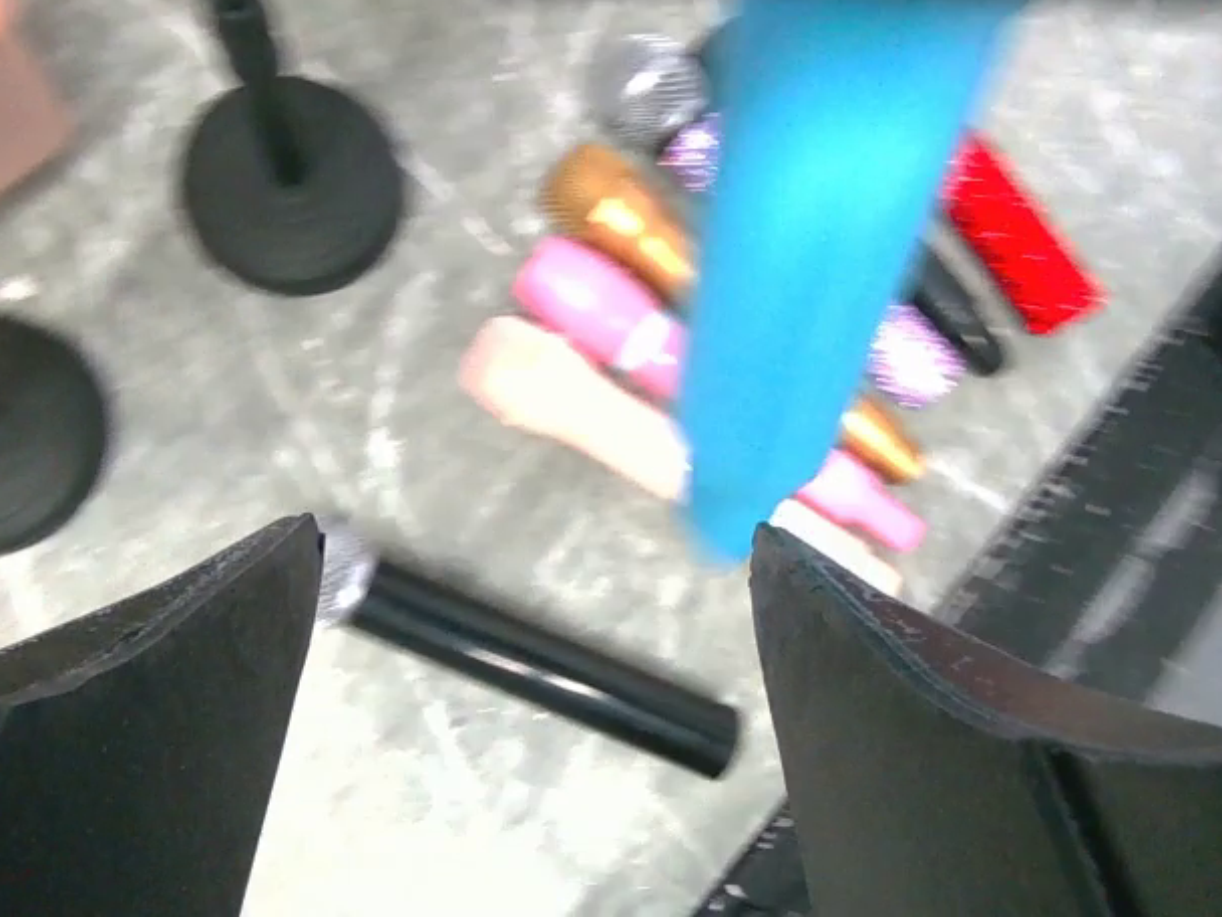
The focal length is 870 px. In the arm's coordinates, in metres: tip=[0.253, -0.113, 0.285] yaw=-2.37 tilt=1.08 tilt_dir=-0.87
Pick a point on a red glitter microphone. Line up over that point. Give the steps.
Red glitter microphone: pixel (995, 218)
Where the gripper would land: (477, 582)
Offset right in the picture ≈ 0.267 m
Offset up in the picture ≈ 0.195 m
Picture right, in the arm's axes = (cos(yaw), sin(yaw)) = (cos(-2.37), sin(-2.37)) = (-0.717, -0.697)
Picture up, in the arm's axes = (-sin(yaw), cos(yaw)) = (0.697, -0.717)
Move = offset right · picture right + offset up · picture up = 0.267 · (-0.717, -0.697) + 0.195 · (0.697, -0.717) = (-0.056, -0.326) m
Goal = tip + move = (0.253, -0.113) + (-0.056, -0.326) = (0.197, -0.439) m
Distance to move = √((-0.056)² + (-0.326)²) = 0.331 m
Lined up before moving (within 0.02 m)? 0.331 ≥ 0.02, so no
